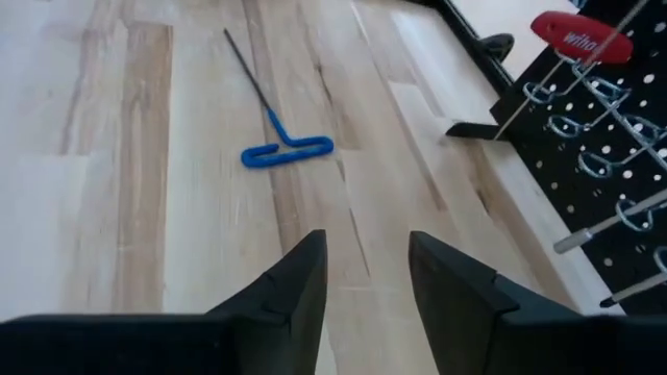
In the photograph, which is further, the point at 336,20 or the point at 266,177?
the point at 336,20

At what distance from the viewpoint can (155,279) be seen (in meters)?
0.183

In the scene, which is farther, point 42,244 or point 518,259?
point 518,259

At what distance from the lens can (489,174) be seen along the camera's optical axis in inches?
13.74

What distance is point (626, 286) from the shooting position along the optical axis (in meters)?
0.256

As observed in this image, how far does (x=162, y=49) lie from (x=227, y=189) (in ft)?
0.517

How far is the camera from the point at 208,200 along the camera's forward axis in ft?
0.730

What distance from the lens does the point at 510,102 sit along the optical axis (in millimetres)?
354

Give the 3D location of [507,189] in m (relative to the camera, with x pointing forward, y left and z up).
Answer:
(0.345, -0.173, 0.000)

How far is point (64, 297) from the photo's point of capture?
16.4cm

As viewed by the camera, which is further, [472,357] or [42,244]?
[42,244]

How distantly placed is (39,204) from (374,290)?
204 millimetres

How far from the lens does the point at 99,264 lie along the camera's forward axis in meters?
0.178

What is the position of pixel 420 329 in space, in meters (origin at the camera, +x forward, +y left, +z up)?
(0.220, -0.053, -0.093)

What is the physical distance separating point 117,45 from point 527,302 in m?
0.338

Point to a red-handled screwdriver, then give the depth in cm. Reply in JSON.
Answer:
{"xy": [581, 38], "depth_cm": 25.0}

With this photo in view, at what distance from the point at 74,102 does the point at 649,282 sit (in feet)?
1.396

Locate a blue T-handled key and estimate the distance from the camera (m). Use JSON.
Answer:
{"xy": [287, 151], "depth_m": 0.271}

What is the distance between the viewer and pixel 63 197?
0.627 feet
